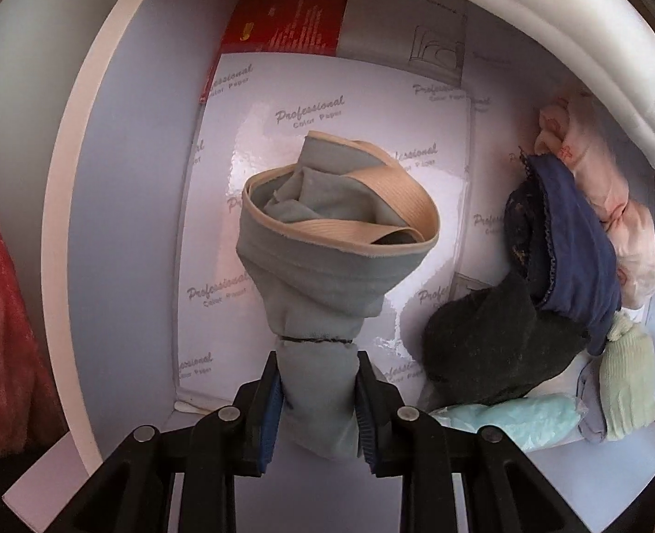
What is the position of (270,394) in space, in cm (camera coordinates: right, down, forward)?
(-1.6, 3.5, 7.2)

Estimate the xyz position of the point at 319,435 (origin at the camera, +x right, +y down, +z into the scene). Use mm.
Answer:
(-2, 59, 87)

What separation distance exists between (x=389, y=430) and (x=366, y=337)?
7.1cm

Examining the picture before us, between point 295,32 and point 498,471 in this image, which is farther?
point 295,32

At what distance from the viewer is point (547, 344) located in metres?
0.10

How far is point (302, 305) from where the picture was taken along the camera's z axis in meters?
0.08

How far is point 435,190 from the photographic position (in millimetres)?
124

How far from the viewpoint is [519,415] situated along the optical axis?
0.11m

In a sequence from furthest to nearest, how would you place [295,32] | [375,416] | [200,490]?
[295,32] → [375,416] → [200,490]

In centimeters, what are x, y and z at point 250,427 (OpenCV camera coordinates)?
(-1.8, 3.8, 5.9)

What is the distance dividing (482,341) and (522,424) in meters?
0.06

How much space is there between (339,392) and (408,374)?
6.9 cm

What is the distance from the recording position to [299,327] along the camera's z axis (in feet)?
0.26

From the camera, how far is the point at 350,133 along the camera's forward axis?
12.0 centimetres

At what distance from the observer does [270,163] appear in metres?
0.12

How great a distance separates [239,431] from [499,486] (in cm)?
6.2

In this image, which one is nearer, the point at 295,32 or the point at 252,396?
the point at 252,396

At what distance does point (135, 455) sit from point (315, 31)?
18.3cm

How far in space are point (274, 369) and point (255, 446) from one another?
0.03 meters

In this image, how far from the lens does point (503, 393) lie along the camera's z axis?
112mm

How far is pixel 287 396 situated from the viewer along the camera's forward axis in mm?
82

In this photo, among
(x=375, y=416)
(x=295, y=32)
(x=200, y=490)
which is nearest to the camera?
(x=200, y=490)
